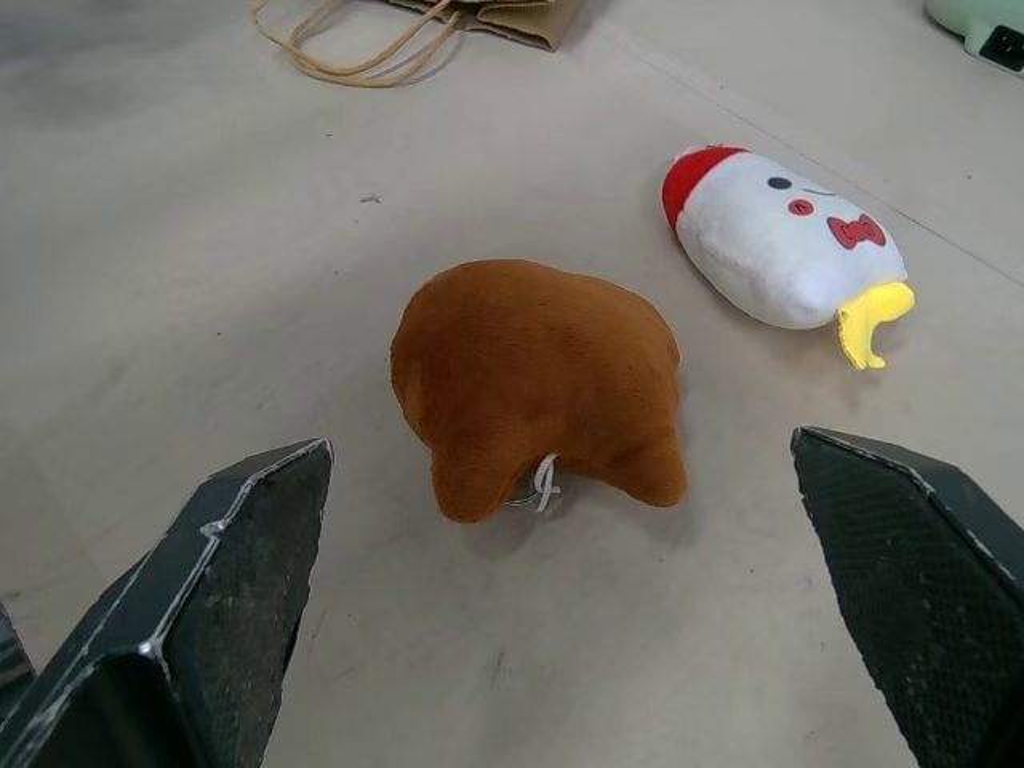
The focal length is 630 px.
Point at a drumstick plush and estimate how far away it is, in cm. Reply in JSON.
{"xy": [536, 386], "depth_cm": 18.0}
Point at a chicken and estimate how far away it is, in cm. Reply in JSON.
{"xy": [783, 240], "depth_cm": 22.6}
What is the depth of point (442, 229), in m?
0.269
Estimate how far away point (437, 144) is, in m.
0.304
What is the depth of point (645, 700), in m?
0.168
